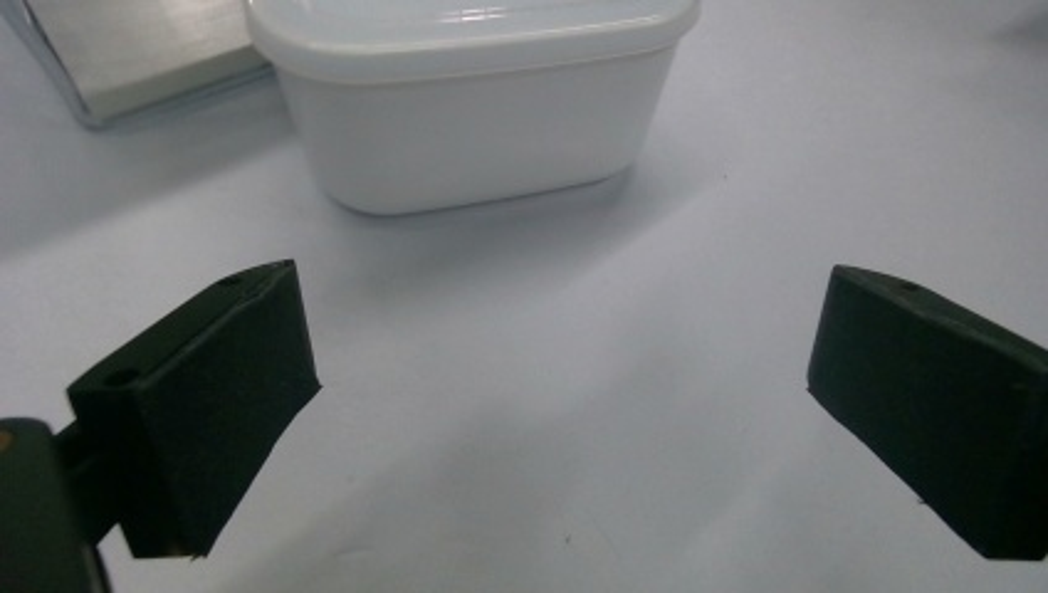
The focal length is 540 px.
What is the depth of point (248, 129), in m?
0.20
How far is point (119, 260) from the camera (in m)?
0.16
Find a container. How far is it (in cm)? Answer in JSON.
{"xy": [468, 102], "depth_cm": 14.3}
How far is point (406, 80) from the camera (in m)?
0.13
